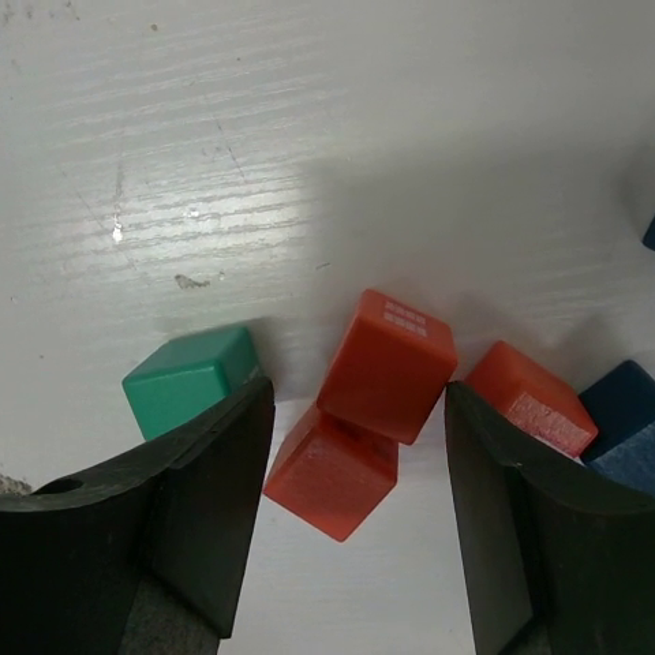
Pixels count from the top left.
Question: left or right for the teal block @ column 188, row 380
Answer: left

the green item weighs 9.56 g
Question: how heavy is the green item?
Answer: 9.56 g

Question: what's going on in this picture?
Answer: a black gripper is reaching over a scuffed white surface with red, green and dark blue blocks on it.

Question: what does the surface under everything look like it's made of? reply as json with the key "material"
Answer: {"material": "painted wood"}

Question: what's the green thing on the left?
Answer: a green block

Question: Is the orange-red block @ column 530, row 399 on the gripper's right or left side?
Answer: right

